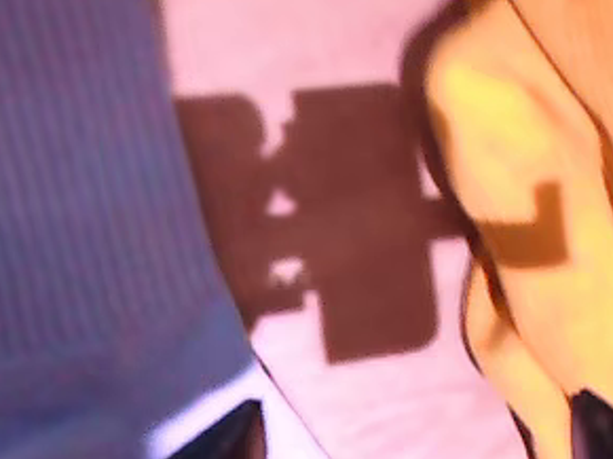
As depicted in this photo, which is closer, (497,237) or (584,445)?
(584,445)

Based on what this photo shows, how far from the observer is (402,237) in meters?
0.24

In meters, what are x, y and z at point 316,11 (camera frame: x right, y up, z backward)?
(0.002, 0.055, -0.241)

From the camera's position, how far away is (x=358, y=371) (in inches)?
9.55

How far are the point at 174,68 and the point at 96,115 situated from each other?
23 millimetres

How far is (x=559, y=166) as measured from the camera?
0.23m

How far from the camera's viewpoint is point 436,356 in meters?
0.25

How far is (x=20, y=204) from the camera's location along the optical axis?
0.22 meters

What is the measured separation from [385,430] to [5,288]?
0.322 ft

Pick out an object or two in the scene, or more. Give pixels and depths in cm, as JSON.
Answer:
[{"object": "lavender-white sock", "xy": [56, 250], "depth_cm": 22.3}]

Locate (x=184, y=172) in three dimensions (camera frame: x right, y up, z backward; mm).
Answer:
(-29, 14, -230)

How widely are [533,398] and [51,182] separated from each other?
12.9 cm

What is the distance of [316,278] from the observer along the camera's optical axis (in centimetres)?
24.0

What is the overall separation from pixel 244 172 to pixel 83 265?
4.4 centimetres

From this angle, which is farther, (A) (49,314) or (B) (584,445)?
(A) (49,314)

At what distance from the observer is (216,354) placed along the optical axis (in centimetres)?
23.0

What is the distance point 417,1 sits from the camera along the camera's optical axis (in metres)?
0.25

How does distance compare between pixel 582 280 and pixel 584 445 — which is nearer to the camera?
pixel 584 445
